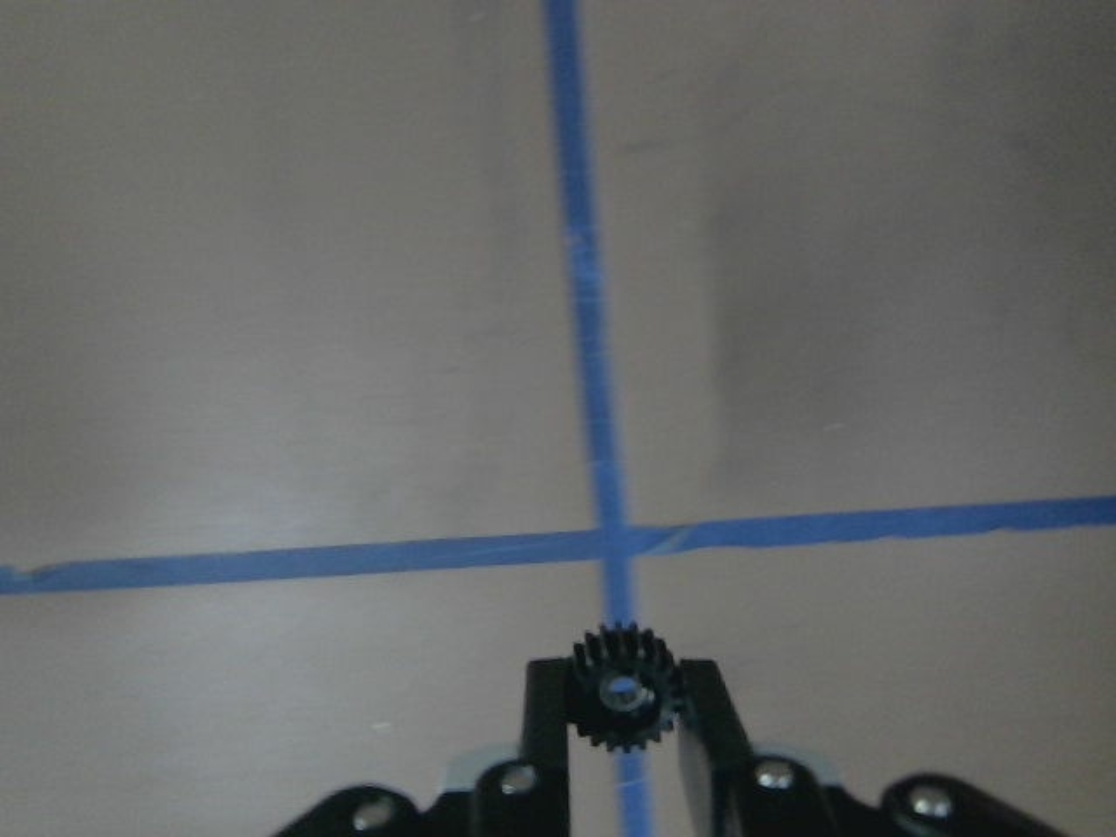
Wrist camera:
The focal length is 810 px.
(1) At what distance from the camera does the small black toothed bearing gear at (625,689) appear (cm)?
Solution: 14.8 cm
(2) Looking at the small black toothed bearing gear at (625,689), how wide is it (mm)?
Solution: 20 mm
